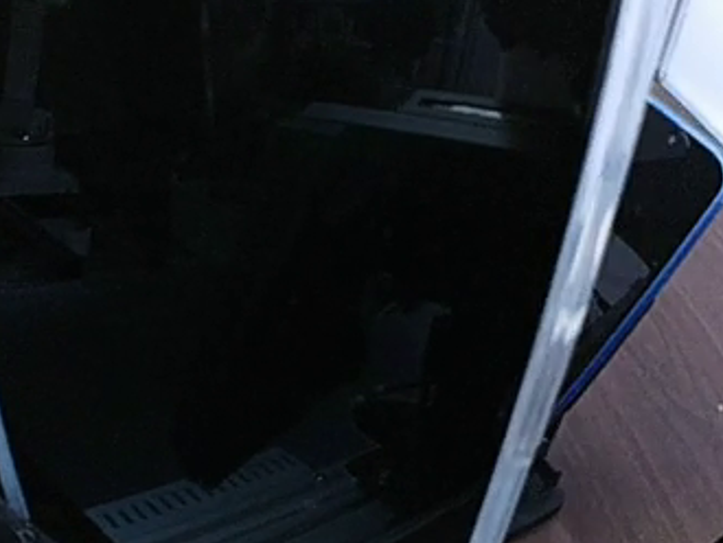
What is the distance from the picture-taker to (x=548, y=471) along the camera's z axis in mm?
391

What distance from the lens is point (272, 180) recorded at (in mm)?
80

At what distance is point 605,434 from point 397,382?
1.224 ft

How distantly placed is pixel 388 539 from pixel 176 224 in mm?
51

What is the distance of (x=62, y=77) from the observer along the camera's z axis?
7.8 cm

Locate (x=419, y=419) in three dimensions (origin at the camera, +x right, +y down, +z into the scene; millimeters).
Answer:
(7, 18, 87)

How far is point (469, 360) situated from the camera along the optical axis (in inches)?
3.16

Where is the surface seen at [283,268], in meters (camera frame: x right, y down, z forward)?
(-0.009, 0.000, 0.086)

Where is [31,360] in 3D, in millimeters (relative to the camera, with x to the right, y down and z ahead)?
(-47, 12, 99)

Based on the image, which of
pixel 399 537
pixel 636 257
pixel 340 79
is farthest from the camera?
pixel 636 257

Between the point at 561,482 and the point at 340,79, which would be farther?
the point at 561,482

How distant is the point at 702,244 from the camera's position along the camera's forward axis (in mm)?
569

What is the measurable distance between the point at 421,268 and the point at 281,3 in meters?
0.031

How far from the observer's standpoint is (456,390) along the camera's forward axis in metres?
0.083

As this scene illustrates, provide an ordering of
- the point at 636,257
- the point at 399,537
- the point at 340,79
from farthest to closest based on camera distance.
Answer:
the point at 636,257 → the point at 399,537 → the point at 340,79

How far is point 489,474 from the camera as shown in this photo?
0.279ft

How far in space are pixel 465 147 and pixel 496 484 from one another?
0.041 meters

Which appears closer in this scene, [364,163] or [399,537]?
[364,163]

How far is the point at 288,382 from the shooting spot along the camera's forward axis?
0.094 metres

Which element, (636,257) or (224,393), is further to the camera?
(636,257)

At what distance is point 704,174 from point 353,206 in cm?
19.9

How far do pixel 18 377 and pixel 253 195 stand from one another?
49mm

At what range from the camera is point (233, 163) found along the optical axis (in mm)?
80
